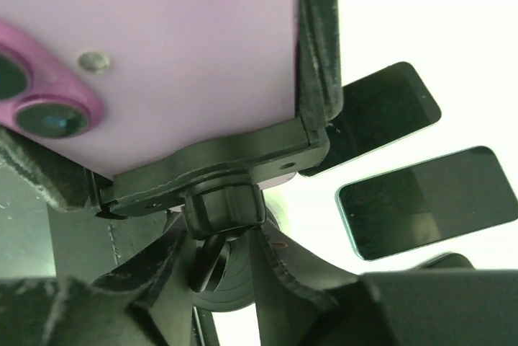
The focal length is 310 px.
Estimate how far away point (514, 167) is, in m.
0.278
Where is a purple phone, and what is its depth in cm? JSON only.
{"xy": [122, 79], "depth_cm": 6.8}
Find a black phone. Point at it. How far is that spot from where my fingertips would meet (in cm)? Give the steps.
Where the fingertips would meet: at (222, 213), depth ≈ 14.9 cm
Black phone: at (442, 198), depth ≈ 27.8 cm
Ahead = object depth - fingertip depth = 27.8 - 14.9 = 12.9 cm
Right of the fingertips ≈ 19.7 cm
Down from the fingertips ≈ 0.3 cm
Distance = √(ahead² + right² + down²) = √(12.9² + 19.7² + 0.3²) = 23.5 cm
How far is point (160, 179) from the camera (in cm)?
10.0
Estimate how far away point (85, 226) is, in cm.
32.2
